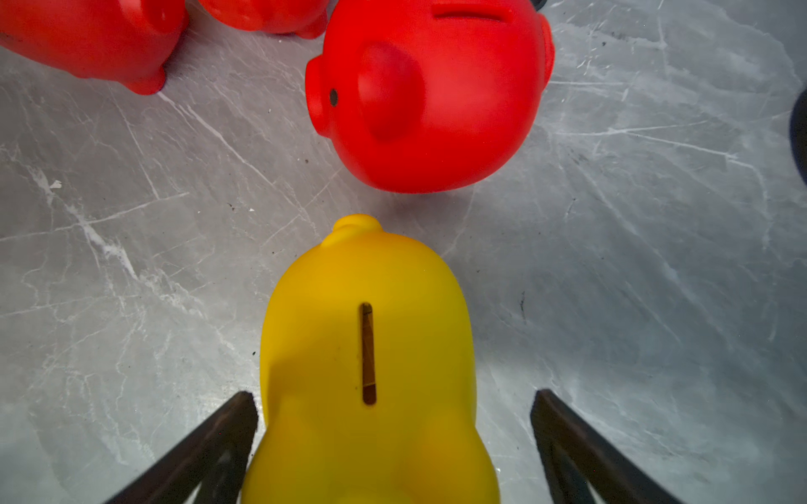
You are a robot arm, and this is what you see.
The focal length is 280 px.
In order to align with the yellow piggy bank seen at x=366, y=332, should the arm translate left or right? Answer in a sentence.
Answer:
Relative to the end effector, the yellow piggy bank falls on the left.
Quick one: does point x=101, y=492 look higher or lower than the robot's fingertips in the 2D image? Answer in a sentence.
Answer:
Point x=101, y=492 is lower in the 2D image.
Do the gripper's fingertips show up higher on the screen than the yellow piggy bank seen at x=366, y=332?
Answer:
No.
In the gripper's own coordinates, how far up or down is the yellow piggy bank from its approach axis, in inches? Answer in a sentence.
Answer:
Relative to where the jaws point in the wrist view, the yellow piggy bank is 0.8 inches up.
